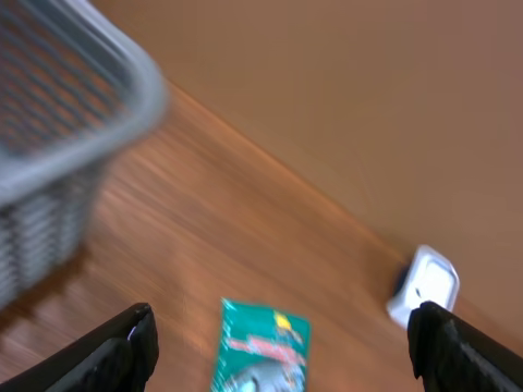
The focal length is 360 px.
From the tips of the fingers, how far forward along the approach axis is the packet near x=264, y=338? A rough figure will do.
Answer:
11in
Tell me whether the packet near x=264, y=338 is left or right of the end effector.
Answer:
Left
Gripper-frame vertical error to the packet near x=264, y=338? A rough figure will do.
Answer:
Down 13in
